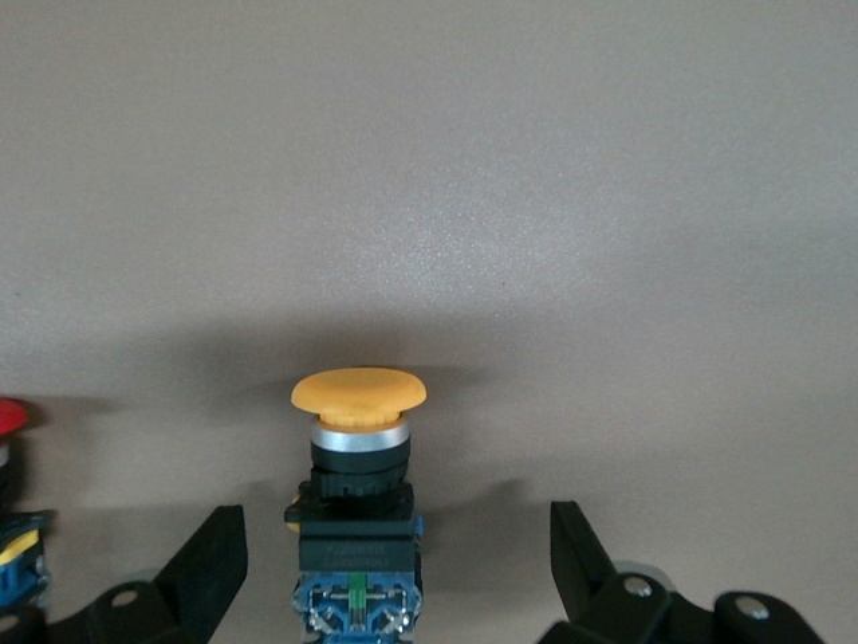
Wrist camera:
Query: The gripper needs to line up with the yellow button; what side-to-side move does that take, in centimetres? No need to be exact. Number only. Count right as positive.
Result: -1
Query: Find the gripper-frame vertical offset from the pointing axis to the yellow button. [centimetres] No need to be exact. Number only. Positive means down.
Result: -4
